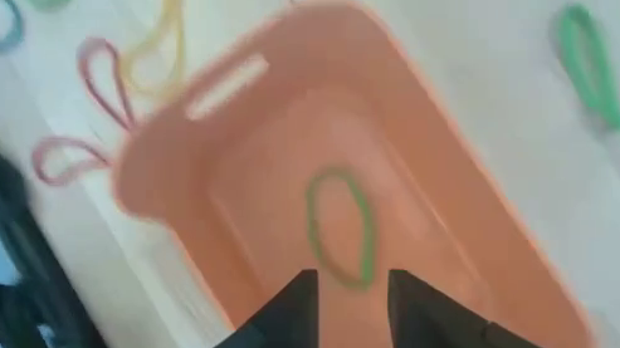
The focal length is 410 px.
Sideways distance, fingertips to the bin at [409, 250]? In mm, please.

51 mm right

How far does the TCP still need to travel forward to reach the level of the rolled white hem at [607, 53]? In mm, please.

The camera can't see the rolled white hem from here.

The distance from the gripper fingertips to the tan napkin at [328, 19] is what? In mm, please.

The camera can't see the tan napkin from here.

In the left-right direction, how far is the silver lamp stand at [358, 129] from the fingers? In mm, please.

I can't tell, because I don't see any silver lamp stand.

